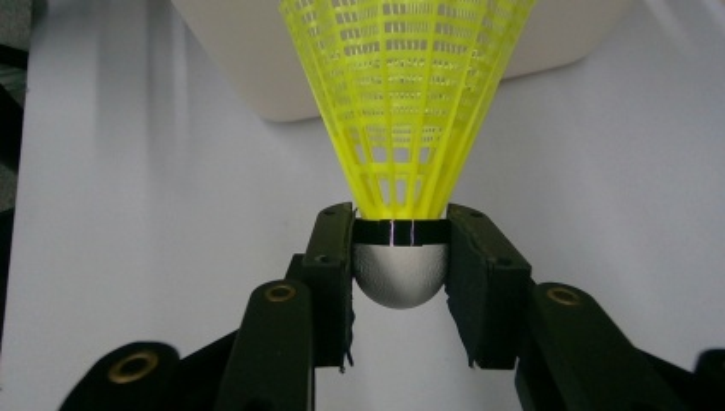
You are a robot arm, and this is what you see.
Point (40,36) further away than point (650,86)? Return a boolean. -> True
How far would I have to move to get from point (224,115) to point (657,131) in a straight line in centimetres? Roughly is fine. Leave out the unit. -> 28
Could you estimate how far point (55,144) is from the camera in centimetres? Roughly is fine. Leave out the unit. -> 26
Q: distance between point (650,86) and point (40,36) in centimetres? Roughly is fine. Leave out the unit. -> 45
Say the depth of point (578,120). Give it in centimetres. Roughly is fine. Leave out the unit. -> 24
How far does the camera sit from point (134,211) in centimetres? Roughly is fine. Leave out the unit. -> 24
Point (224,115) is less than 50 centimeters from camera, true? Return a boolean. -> True
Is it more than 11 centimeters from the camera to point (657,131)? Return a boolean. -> True
